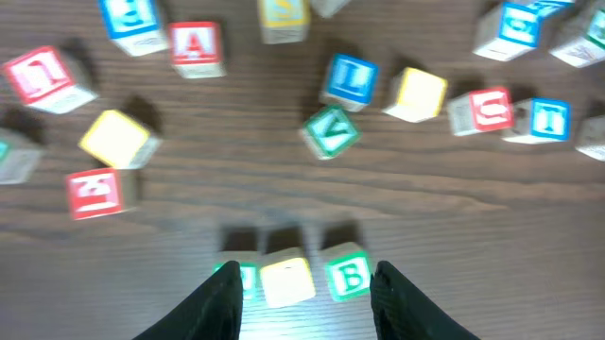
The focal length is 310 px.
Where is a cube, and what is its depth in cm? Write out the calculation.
Location: (120, 142)
Edges: (106, 163), (135, 120)
Apparent size = √((135 − 106)² + (163 − 120)²) = 52 px
Actual size ≈ 3.4 cm
Depth = focal length × actual size / apparent size = 310 × 3.4 / 52 = 20.3 cm
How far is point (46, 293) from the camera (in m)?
0.221
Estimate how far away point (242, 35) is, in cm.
23.8
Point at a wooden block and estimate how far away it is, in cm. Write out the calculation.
Location: (133, 19)
Edges: (107, 30), (162, 19)
Apparent size = √((162 − 107)² + (30 − 19)²) = 56 px
Actual size ≈ 3.6 cm
Depth = focal length × actual size / apparent size = 310 × 3.6 / 56 = 19.9 cm
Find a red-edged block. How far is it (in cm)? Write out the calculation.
Location: (101, 188)
Edges: (98, 169), (106, 214)
Apparent size = √((106 − 98)² + (214 − 169)²) = 46 px
Actual size ≈ 3.0 cm
Depth = focal length × actual size / apparent size = 310 × 3.0 / 46 = 20.2 cm
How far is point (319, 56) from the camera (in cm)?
24.5
